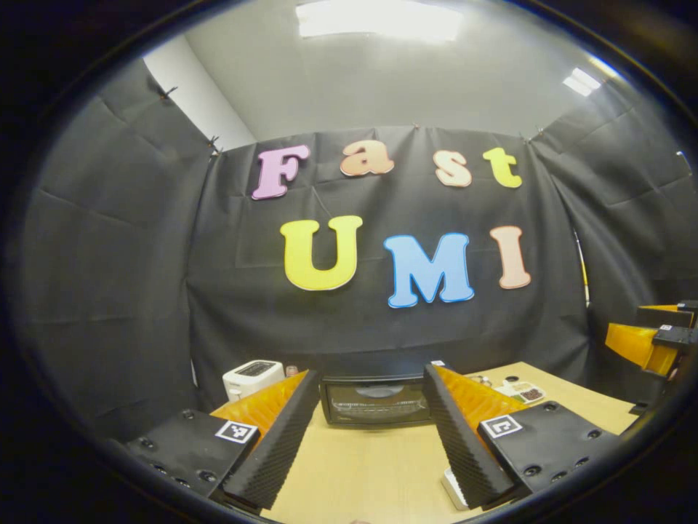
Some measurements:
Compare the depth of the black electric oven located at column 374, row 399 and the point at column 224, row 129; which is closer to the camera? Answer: The nearer one is the black electric oven located at column 374, row 399.
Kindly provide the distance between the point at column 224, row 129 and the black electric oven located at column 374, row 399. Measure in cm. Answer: 239.0 cm
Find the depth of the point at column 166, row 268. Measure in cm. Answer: Close to 81.1 cm.
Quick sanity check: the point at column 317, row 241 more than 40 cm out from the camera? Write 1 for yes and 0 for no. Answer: 1
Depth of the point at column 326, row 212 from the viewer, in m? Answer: Somewhere near 1.024 m.
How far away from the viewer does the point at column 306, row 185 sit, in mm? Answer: Approximately 1086 mm.
